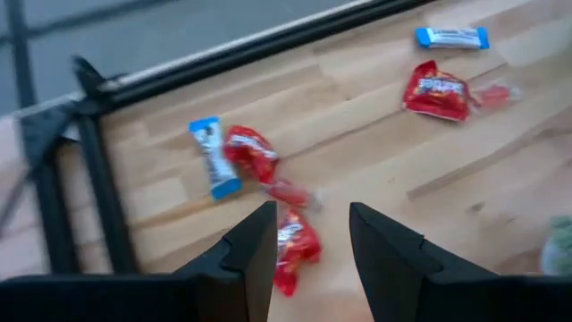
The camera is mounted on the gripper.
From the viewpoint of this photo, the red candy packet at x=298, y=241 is 29 cm away.
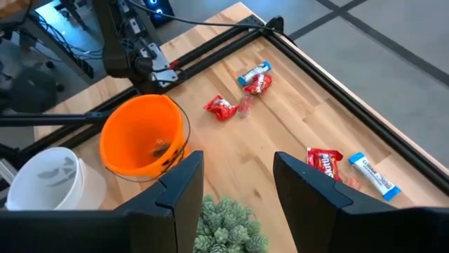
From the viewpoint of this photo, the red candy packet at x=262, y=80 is 56 cm away.
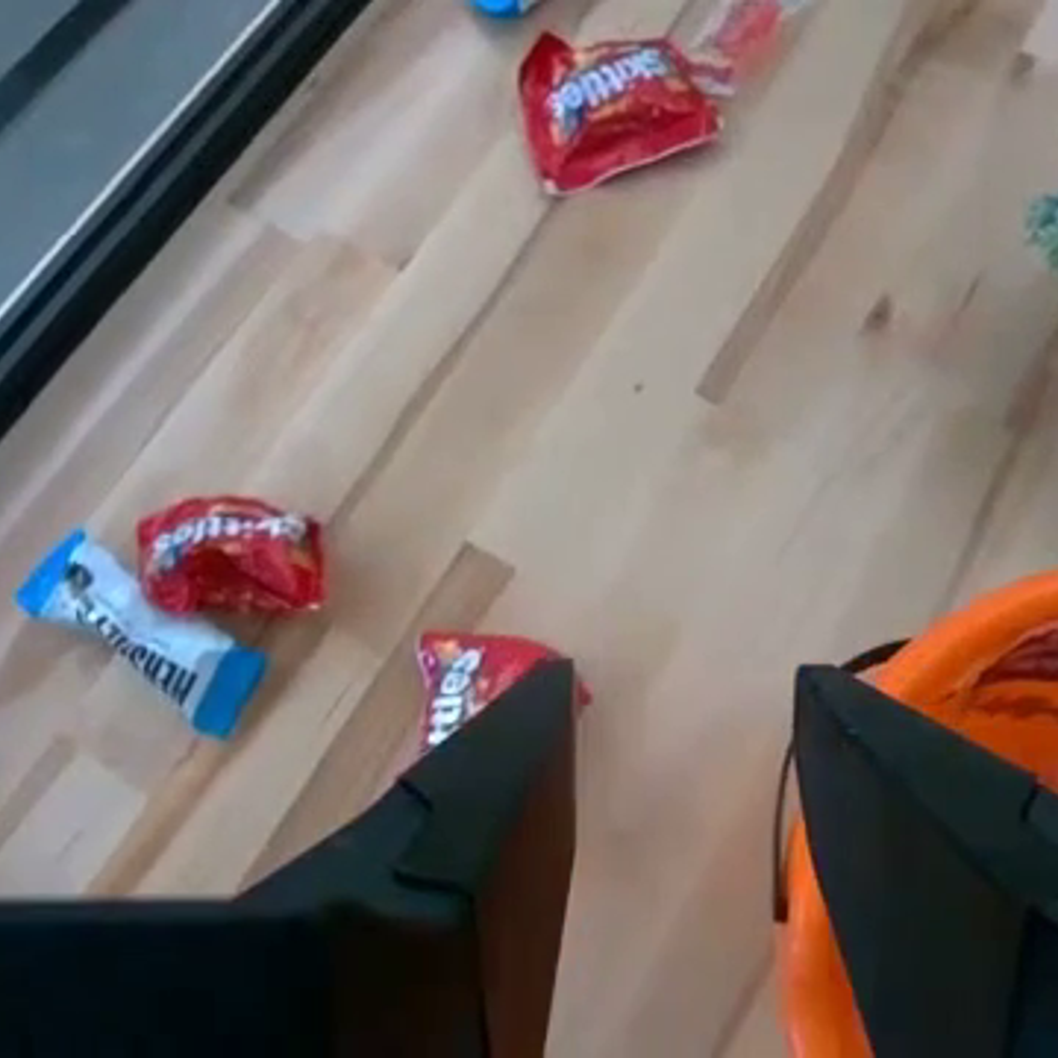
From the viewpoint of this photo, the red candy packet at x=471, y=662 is 32 cm away.
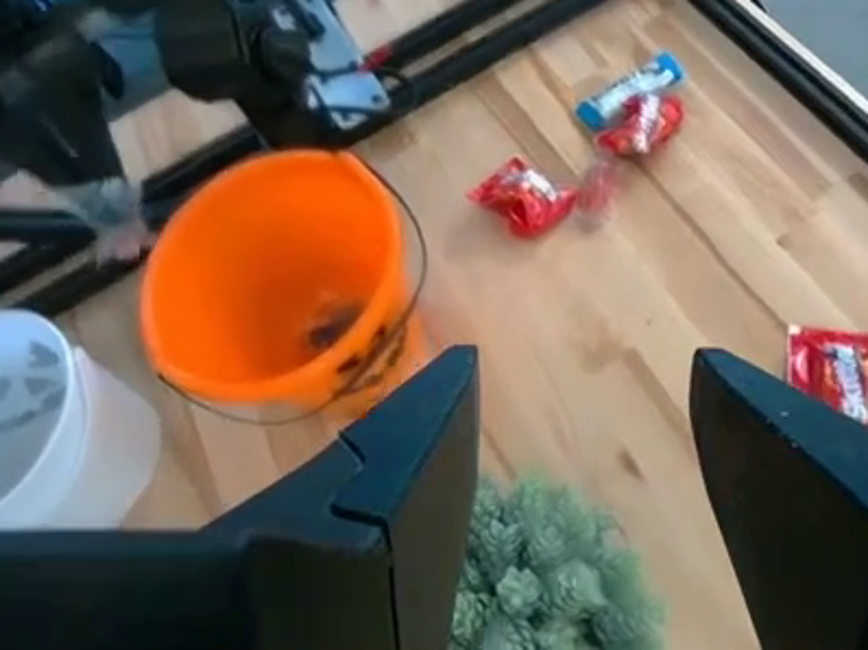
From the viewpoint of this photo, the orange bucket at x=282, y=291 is 52 cm away.
